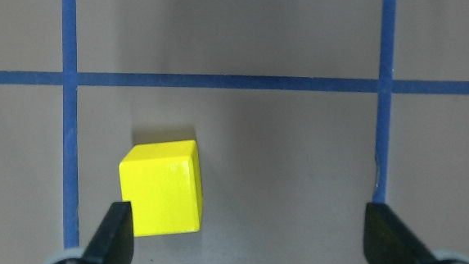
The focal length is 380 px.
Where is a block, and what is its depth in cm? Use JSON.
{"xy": [160, 183], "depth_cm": 24.6}
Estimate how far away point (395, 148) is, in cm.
29.3
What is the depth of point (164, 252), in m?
0.306
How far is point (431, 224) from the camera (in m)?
0.299
